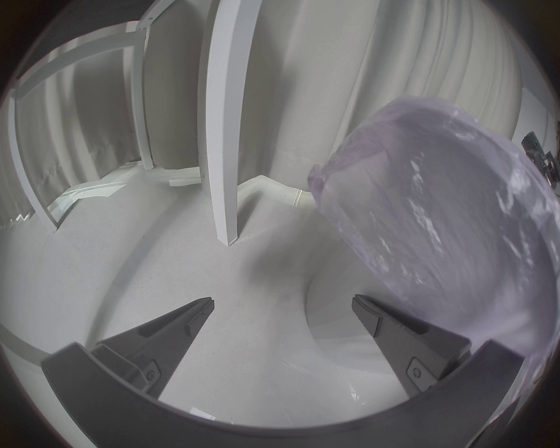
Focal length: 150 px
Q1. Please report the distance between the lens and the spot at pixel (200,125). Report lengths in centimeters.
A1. 21.2 cm

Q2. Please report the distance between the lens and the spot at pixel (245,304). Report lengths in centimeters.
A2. 19.2 cm

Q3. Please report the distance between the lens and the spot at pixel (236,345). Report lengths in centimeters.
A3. 15.3 cm

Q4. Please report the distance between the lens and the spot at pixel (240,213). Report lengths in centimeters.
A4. 30.9 cm

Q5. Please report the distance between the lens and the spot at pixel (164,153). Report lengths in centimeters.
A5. 29.2 cm

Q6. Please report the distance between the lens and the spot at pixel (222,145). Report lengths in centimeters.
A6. 12.9 cm

